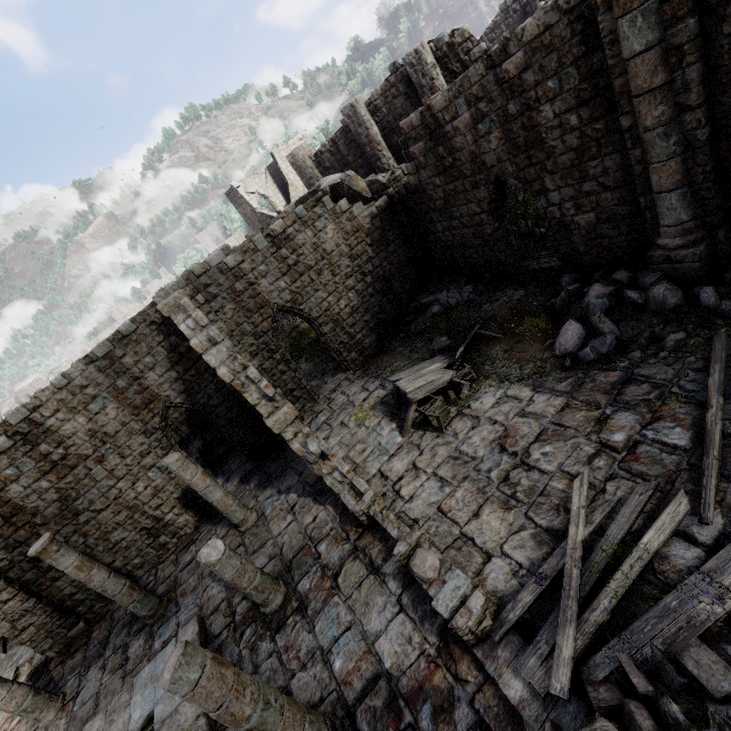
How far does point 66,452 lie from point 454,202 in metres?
15.4

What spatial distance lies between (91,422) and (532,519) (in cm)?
1304

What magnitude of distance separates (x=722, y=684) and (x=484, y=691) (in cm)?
280

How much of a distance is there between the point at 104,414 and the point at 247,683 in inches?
405

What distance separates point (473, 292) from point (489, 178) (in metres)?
4.00

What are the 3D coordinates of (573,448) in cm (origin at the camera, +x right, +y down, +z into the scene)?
(423, 168, 742)

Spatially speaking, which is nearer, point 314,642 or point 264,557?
point 314,642

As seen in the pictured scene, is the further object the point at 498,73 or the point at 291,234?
the point at 291,234

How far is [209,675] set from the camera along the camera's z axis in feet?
14.9

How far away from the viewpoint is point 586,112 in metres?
8.19

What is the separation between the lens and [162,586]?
12.0 metres

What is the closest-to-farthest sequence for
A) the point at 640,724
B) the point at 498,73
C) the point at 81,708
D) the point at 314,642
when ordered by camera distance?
1. the point at 640,724
2. the point at 314,642
3. the point at 498,73
4. the point at 81,708

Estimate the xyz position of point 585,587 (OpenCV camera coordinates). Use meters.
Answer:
(3.28, 3.31, 5.45)

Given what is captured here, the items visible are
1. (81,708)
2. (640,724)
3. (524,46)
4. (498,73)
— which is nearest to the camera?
(640,724)

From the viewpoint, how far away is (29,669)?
12.4m

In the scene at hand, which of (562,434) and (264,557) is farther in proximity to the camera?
(264,557)

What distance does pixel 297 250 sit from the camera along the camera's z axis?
14.0 meters

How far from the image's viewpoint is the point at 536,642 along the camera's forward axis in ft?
17.1

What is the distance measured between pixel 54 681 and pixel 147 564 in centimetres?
360

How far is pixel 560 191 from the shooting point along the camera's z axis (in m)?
9.87

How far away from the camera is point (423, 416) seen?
10836mm

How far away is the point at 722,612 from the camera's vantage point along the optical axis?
14.7 feet

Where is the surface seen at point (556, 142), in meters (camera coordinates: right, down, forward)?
(4.74, -5.54, 9.06)
